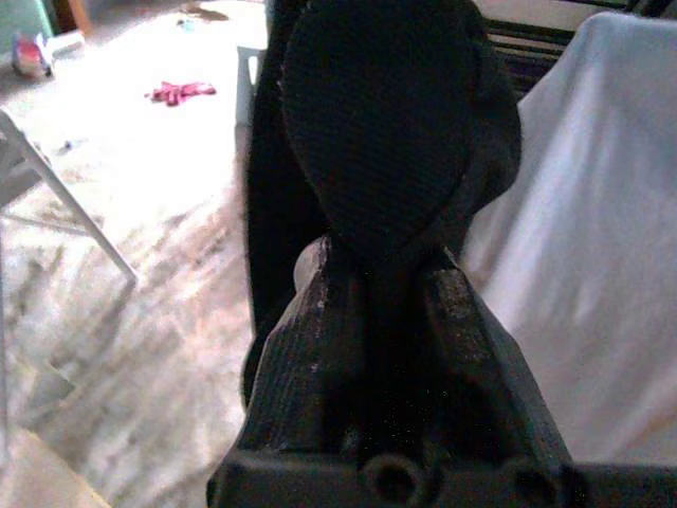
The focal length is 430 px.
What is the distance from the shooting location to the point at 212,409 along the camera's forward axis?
821 mm

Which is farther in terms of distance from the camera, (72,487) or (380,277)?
(72,487)

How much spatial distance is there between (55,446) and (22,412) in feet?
0.328

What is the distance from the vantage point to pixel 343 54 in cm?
7.2

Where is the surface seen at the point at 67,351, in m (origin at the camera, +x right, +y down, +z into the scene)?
(-0.555, 0.210, 0.872)

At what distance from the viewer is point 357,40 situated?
0.072m

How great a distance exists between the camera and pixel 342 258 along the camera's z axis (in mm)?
72

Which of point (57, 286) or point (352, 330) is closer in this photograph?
point (352, 330)

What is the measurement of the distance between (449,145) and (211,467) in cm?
82.4

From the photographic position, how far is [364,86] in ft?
0.235

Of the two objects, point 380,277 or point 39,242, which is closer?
point 380,277

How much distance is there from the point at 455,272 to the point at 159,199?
4.161 ft

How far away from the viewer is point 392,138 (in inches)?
2.80

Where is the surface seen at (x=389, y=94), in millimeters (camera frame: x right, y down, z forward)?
(8, -26, 72)

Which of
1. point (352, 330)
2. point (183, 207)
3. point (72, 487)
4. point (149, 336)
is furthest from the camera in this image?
point (183, 207)

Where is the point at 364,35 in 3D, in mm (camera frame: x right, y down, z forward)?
(4, -36, 72)

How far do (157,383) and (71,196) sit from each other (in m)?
0.386

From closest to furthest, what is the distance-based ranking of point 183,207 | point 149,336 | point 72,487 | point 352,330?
point 352,330, point 72,487, point 149,336, point 183,207

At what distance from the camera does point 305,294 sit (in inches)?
2.62

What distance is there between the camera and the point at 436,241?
7.3 cm

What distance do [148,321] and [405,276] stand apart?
38.57 inches

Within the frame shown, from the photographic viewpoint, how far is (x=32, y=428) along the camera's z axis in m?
0.771

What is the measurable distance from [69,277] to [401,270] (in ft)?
3.693
